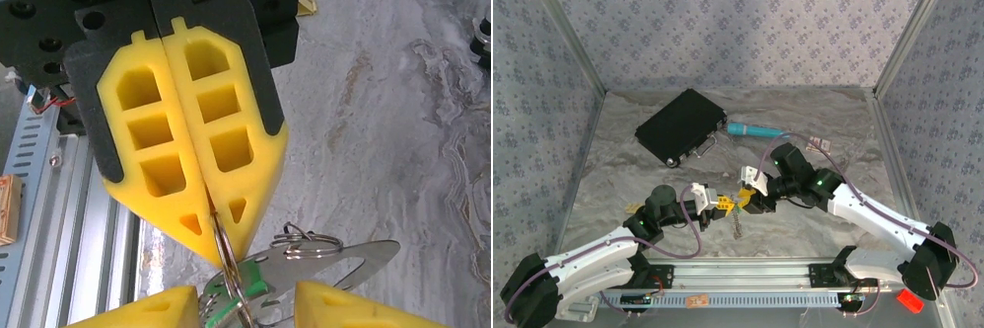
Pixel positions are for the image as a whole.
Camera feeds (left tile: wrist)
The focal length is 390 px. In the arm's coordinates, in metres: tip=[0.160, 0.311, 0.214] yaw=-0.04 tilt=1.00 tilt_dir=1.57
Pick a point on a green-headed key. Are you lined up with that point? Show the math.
Green-headed key: pixel (248, 292)
Going straight down, the gripper lands at: (251, 313)
Error right in the image ≈ -0.001 m
Error up in the image ≈ 0.006 m
Image right, in the arm's axes = (cos(yaw), sin(yaw)) = (cos(-0.04), sin(-0.04)) = (0.999, -0.040)
Image up, in the arm's axes = (-sin(yaw), cos(yaw)) = (0.040, 0.999)
Move = error right * image right + error up * image up = -0.001 * (0.999, -0.040) + 0.006 * (0.040, 0.999) = (-0.001, 0.006) m
Target = tip + move = (0.160, 0.311) + (-0.001, 0.006) = (0.159, 0.317) m
Length of the move = sqrt((-0.001)^2 + 0.006^2) = 0.006 m
Lined up (within 0.02 m)? 0.006 < 0.02, so yes
